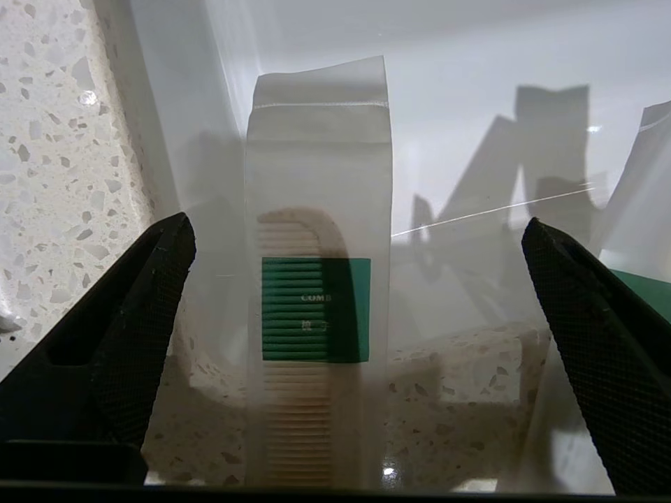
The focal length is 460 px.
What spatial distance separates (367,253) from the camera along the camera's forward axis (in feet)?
0.400

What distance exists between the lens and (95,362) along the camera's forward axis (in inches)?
2.68

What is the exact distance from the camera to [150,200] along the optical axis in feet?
0.399

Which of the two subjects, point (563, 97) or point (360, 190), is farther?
point (563, 97)

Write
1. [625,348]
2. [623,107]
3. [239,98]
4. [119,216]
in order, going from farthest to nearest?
[623,107], [239,98], [119,216], [625,348]

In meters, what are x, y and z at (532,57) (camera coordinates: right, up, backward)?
(0.110, 0.109, -0.258)

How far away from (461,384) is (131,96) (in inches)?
4.78

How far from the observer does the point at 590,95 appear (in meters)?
0.262

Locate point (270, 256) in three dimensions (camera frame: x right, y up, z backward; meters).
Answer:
(-0.017, -0.001, -0.121)

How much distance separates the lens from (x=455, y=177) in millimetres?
263

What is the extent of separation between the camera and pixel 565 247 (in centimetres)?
10.0

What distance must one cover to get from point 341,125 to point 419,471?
10.1 centimetres

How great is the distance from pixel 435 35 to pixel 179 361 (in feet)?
0.716

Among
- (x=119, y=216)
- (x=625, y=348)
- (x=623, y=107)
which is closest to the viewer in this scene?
(x=625, y=348)

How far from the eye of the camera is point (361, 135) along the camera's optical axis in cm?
12.2

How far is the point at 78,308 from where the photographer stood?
7.8cm

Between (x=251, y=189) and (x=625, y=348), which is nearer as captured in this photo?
(x=625, y=348)

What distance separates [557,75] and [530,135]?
0.036 m

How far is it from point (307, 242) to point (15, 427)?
0.250 ft

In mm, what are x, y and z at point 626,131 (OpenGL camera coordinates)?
(168, 69, -266)

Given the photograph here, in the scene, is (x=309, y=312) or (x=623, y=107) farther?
(x=623, y=107)

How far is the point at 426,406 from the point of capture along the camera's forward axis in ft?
0.424

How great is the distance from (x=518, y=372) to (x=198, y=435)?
93mm
